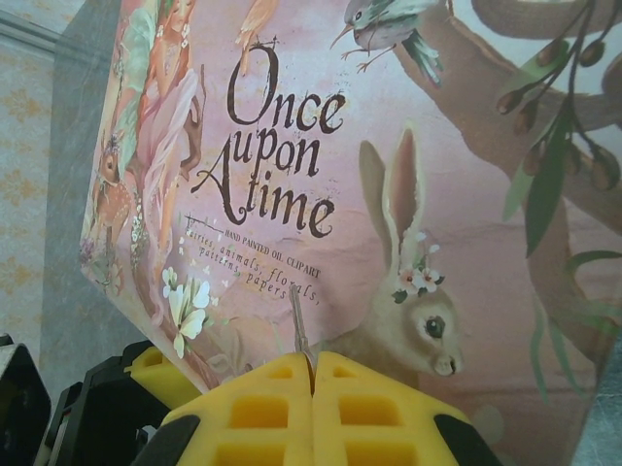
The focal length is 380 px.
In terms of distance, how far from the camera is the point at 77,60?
21.40 inches

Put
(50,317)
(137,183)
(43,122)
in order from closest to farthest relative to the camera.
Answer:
(137,183), (50,317), (43,122)

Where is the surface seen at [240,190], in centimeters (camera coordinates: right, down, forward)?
(-2.5, -1.3, 12.8)

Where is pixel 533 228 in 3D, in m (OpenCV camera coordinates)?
(0.039, 0.000, 0.068)

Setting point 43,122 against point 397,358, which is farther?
point 43,122

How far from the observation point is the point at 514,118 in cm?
7.1

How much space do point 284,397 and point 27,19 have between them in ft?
2.67

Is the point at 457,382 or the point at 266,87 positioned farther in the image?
the point at 266,87

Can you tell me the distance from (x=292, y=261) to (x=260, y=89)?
58mm

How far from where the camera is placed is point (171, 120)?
16.3 centimetres

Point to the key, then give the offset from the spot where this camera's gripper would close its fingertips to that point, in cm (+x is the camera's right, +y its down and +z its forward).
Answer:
(299,318), offset (-0.5, -1.0, 1.2)

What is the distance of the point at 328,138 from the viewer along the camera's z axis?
0.10 metres

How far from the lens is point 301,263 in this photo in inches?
4.18

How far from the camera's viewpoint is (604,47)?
6.2cm

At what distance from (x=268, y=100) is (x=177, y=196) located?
0.201ft

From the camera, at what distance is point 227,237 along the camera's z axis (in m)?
0.13

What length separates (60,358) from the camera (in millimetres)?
510

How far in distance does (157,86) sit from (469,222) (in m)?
0.15
